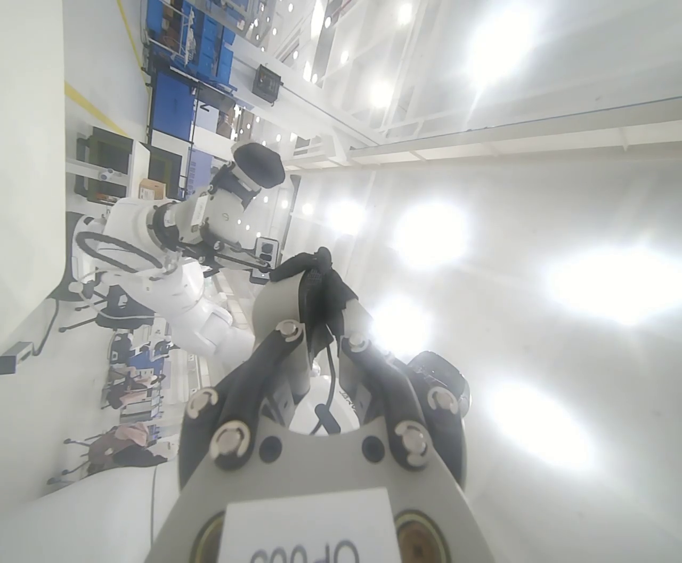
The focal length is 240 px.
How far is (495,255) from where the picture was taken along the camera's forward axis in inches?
117.49

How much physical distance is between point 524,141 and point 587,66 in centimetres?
73.9

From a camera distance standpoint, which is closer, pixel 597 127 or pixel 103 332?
pixel 597 127

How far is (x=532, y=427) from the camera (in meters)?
2.589

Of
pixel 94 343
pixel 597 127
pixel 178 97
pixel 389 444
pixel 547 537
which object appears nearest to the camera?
pixel 389 444

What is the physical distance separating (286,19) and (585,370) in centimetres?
768.0

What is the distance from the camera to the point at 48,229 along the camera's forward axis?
493mm

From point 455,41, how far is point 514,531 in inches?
245.45

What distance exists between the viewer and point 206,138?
553.9cm

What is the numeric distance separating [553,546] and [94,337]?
5.984m

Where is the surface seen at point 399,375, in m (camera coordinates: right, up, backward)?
(0.024, -0.031, -0.078)

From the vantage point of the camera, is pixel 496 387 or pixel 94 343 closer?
pixel 496 387

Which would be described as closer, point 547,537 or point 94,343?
point 547,537

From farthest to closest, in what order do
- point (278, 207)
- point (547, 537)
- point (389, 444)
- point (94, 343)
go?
point (278, 207)
point (94, 343)
point (547, 537)
point (389, 444)

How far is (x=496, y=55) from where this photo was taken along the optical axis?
2996mm

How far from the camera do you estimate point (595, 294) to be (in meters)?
2.272

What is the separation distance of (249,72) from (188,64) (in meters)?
1.029

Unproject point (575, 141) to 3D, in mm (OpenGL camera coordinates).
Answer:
(2480, 1381, -2378)

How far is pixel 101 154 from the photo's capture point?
87.07 inches

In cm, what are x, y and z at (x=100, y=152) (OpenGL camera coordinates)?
(-211.2, 118.1, -220.3)

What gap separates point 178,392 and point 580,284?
20.214 ft

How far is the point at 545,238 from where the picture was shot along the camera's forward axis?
2612mm

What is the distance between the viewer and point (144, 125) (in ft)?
15.140
